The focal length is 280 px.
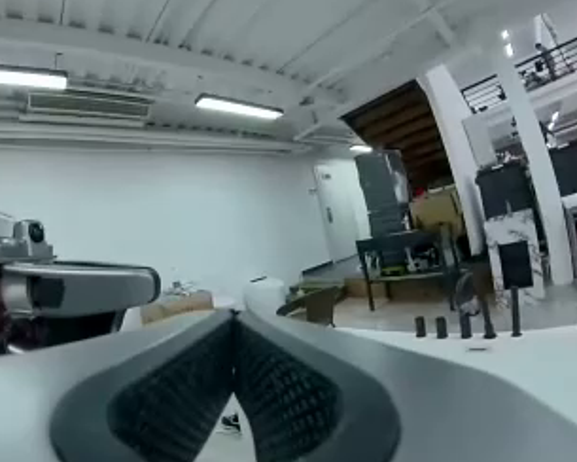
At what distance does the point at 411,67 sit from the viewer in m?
2.91

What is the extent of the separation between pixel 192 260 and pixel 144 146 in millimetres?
1619

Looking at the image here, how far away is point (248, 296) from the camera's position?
3.88m

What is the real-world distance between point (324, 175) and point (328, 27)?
3040 millimetres

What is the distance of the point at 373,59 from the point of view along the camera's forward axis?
3.01 metres

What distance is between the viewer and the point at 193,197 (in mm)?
3692

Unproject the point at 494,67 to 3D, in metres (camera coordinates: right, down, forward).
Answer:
(2.490, -1.751, 2.710)

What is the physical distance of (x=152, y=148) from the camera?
336.3 cm

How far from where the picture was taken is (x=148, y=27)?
167.0 centimetres

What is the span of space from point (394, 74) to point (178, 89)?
2.53m

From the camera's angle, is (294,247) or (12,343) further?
(294,247)

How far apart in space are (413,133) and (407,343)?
3592 millimetres

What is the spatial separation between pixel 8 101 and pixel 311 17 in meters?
3.11

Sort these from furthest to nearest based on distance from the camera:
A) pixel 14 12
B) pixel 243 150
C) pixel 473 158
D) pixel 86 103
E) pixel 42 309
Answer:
pixel 243 150, pixel 473 158, pixel 86 103, pixel 14 12, pixel 42 309

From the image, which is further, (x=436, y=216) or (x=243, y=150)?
(x=243, y=150)

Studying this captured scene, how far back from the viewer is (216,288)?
12.340ft

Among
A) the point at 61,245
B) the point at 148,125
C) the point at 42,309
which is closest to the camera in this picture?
the point at 42,309

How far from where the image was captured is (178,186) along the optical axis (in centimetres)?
357.2

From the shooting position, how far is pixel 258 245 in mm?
4262

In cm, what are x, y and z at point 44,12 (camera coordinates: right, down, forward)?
(-166.1, -146.6, 116.0)

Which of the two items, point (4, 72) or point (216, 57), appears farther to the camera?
point (216, 57)

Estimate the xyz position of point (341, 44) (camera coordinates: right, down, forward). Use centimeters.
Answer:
(59.3, -182.6, 250.0)

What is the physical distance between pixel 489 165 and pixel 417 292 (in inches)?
63.15
